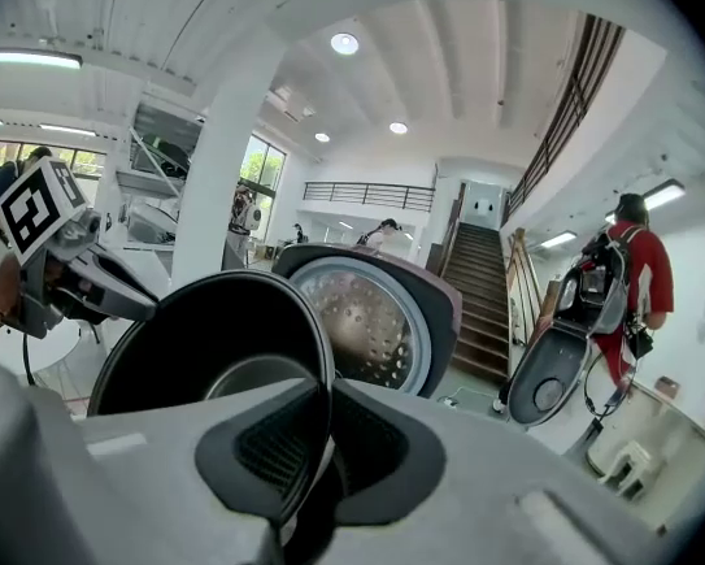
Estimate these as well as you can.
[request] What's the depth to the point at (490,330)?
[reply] 2.4 meters.
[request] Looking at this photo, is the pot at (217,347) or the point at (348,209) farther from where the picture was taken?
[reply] The point at (348,209).
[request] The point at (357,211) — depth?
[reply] 6.3 meters.
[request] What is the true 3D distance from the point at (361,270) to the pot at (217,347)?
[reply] 0.2 meters.
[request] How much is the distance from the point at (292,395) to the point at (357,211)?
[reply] 6.6 meters.
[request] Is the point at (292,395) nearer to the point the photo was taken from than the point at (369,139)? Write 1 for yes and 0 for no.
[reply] 1
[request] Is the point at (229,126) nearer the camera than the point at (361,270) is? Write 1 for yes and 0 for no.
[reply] 0
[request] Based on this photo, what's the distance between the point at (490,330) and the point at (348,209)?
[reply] 5.4 meters.
